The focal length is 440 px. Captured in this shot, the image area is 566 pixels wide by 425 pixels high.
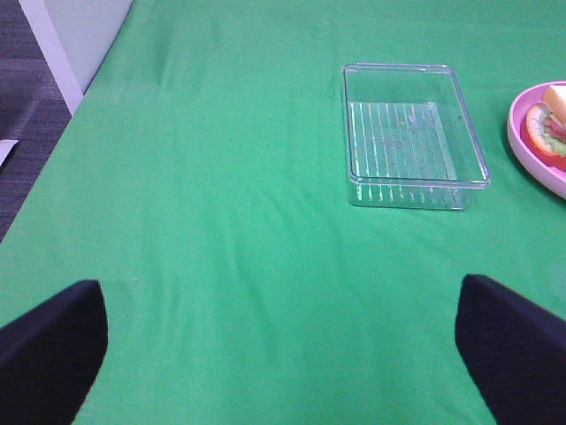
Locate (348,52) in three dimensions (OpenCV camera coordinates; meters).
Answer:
(0.098, -0.206, 0.643)

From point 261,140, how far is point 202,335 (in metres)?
0.242

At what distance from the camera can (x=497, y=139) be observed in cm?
52.6

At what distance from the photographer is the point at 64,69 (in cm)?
55.1

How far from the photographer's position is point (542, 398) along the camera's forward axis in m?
0.087

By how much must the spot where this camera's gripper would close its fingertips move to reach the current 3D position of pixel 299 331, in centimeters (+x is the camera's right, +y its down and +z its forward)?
(1.5, 8.6, 25.1)

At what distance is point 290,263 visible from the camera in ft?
1.357

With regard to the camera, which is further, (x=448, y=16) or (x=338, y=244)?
(x=448, y=16)

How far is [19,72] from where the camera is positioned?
6.135ft

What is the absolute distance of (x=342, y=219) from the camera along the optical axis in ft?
1.468

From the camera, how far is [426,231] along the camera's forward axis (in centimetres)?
43.9

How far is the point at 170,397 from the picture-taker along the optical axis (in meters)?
0.337

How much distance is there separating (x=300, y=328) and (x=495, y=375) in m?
0.281

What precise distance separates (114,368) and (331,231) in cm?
22.6

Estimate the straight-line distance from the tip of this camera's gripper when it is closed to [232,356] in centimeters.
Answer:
26.1

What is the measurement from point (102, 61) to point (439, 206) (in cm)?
49.5

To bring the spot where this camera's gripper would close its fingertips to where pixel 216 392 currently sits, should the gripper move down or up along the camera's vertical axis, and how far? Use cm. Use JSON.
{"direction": "down", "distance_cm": 12.3}

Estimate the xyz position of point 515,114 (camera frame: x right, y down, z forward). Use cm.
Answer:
(27.3, -9.1, 51.5)

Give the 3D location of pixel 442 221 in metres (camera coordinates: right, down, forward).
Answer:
(0.164, 0.030, 0.447)

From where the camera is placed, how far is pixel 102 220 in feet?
1.456

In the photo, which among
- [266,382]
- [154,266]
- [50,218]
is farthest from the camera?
[50,218]

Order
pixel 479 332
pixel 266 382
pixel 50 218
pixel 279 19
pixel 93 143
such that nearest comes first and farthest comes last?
pixel 479 332, pixel 266 382, pixel 50 218, pixel 93 143, pixel 279 19

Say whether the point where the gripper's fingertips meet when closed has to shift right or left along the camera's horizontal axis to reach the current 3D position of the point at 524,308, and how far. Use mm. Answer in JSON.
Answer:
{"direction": "right", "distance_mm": 54}

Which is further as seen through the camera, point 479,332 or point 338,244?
point 338,244

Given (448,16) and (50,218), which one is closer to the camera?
(50,218)

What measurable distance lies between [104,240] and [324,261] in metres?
0.214

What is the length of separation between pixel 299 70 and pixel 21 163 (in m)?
1.312
